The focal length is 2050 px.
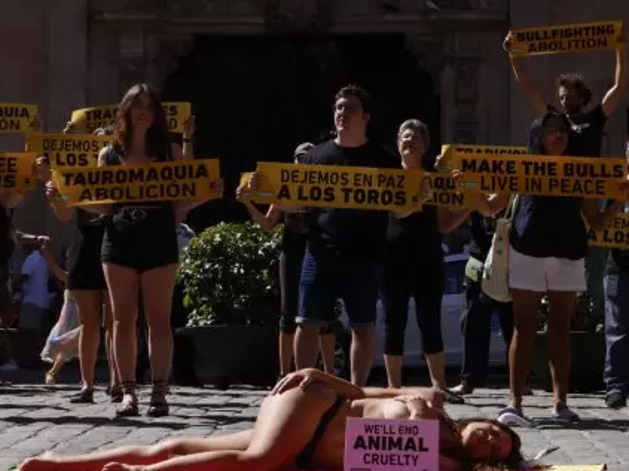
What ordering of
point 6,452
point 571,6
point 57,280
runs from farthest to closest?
point 571,6, point 57,280, point 6,452

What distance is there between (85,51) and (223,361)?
10.8 meters

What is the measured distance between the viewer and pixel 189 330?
1599 cm

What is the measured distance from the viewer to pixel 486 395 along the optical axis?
15.5m

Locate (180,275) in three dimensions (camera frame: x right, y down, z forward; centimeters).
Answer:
(-108, 32, 1664)

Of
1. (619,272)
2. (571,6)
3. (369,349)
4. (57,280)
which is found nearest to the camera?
(369,349)

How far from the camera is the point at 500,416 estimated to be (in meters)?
11.9

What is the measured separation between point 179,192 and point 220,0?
1406 centimetres

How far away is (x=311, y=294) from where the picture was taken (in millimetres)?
11669

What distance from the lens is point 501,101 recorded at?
25807 millimetres

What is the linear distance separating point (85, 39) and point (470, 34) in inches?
191

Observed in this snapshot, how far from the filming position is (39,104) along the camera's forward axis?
25.9 metres

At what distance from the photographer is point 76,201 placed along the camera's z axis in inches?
487

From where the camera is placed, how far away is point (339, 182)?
11866 millimetres

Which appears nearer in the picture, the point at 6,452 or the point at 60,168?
the point at 6,452

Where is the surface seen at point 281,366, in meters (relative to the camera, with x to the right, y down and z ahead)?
(-0.22, 0.87, 13.74)

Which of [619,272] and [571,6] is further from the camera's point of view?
[571,6]

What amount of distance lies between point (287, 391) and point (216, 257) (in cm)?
834

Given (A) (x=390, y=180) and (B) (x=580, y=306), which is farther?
(B) (x=580, y=306)

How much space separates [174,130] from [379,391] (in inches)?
314

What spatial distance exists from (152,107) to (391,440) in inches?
189

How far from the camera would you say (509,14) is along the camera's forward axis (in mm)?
25630

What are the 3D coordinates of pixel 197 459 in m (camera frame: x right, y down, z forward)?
(-0.45, 0.86, 7.88)
